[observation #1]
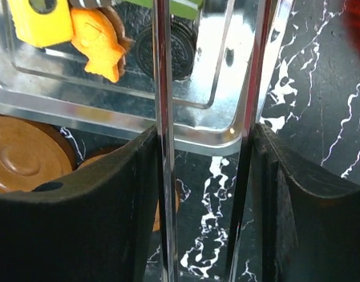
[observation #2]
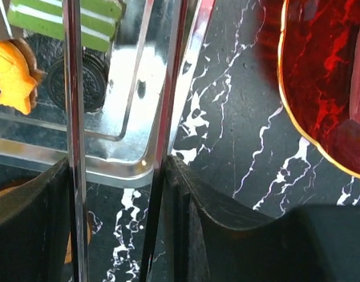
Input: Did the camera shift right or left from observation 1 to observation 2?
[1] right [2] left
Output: [1]
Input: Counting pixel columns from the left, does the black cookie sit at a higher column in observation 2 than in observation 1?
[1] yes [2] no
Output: [2]
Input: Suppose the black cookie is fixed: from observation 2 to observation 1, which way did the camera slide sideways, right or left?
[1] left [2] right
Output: [1]
